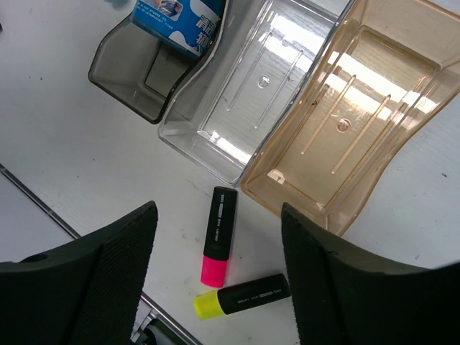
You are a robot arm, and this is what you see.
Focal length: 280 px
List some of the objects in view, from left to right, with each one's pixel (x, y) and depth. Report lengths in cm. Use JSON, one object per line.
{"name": "clear plastic bin", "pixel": [130, 64], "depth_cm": 27.2}
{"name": "blue box", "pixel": [188, 26], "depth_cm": 21.5}
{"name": "pink highlighter", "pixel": [221, 223], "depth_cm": 28.1}
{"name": "yellow highlighter", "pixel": [250, 295], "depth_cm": 28.3}
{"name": "clear plastic bin", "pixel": [264, 53], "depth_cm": 25.4}
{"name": "clear plastic bin", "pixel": [392, 65], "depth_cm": 22.4}

